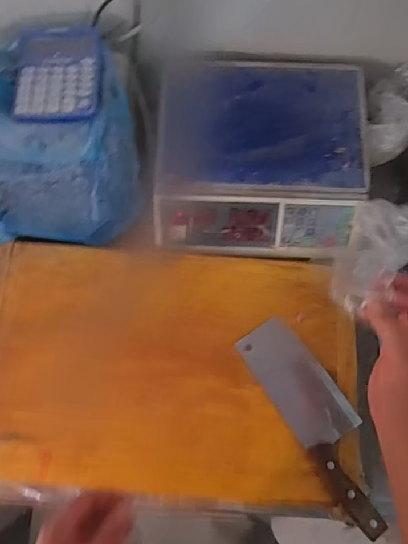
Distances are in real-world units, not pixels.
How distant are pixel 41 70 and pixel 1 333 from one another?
398 mm

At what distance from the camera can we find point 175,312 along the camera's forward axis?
632mm

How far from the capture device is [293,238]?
2.188 feet

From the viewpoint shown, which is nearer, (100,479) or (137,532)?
(100,479)

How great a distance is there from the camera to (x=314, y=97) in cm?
65.2

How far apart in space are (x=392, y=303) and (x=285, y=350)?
0.799 feet

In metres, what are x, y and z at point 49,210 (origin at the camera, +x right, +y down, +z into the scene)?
(-0.239, -0.096, 0.626)

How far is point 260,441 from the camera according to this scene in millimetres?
577

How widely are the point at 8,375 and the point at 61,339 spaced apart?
0.304 ft

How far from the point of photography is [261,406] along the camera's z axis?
1.943 feet

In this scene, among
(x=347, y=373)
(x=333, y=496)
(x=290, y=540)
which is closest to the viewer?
(x=333, y=496)

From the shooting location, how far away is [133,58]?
68.8cm

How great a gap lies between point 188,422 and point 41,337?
0.852 feet

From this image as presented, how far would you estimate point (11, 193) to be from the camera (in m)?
0.621

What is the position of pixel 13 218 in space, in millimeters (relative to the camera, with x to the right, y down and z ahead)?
(-293, -82, 623)

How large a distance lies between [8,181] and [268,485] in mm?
582

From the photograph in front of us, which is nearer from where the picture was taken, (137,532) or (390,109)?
(390,109)

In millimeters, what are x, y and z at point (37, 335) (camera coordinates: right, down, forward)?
(-258, 98, 628)

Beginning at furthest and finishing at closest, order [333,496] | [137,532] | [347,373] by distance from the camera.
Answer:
[137,532]
[347,373]
[333,496]

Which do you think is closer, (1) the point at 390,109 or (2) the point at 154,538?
(1) the point at 390,109

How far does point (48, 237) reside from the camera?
64.0 cm

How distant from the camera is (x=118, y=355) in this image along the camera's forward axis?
0.625m

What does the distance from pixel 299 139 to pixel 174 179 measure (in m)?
0.205
